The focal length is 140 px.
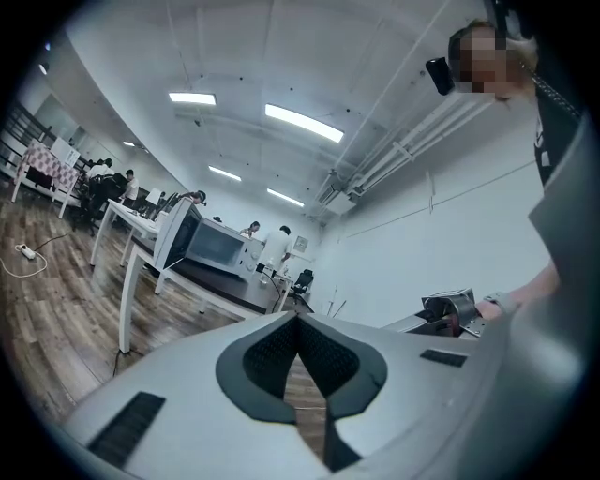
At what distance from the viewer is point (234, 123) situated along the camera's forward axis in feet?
8.530

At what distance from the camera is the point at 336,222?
452.8 cm

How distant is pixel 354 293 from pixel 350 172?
2.623 m

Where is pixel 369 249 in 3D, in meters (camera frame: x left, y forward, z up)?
(-1.248, 2.359, -0.168)

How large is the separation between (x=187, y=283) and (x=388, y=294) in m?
2.017

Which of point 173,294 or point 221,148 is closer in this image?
point 173,294

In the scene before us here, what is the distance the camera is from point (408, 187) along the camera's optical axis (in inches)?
73.65

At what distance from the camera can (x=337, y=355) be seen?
0.062 metres

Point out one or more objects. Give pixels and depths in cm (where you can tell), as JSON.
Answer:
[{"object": "power strip", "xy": [25, 250]}, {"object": "microwave", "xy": [217, 247], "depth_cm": 76.7}, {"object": "wooden floor", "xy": [56, 301]}]

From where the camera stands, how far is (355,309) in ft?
6.713

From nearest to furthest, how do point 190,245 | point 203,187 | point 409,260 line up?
1. point 190,245
2. point 409,260
3. point 203,187

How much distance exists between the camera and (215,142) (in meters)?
3.281

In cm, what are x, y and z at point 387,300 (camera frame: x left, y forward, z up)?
(-112.4, 155.8, -76.9)

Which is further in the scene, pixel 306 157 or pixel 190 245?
pixel 306 157

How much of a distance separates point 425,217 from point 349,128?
1.971 meters

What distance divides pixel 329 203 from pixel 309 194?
109.3cm

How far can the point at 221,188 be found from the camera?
484.1cm

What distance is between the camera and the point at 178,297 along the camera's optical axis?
1.412m
